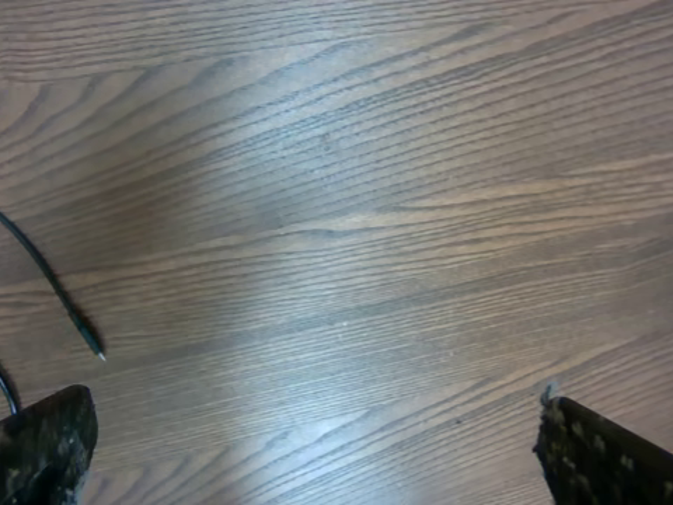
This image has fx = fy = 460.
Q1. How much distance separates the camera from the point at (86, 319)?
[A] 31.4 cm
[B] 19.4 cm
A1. A

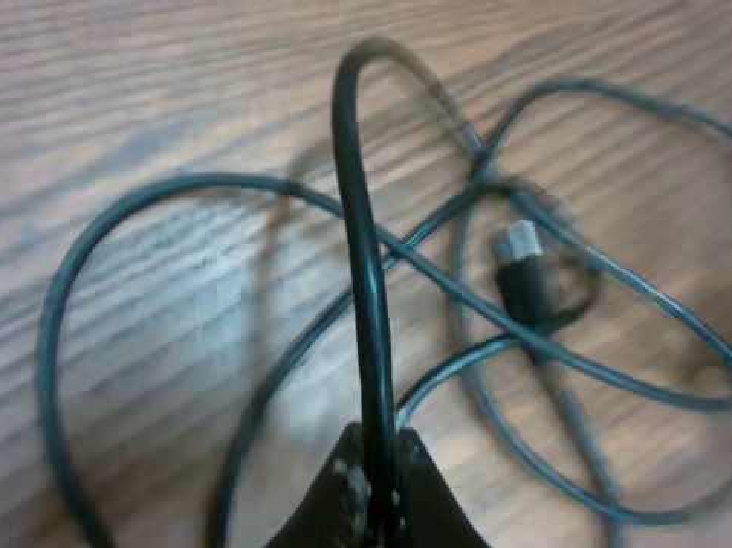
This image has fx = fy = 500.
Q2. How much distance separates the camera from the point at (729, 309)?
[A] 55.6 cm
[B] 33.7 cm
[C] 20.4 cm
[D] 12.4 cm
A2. C

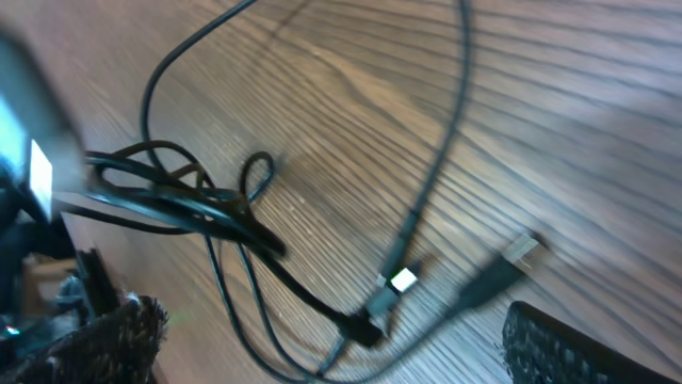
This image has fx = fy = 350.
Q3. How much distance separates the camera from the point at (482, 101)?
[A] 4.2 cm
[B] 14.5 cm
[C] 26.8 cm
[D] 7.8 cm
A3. B

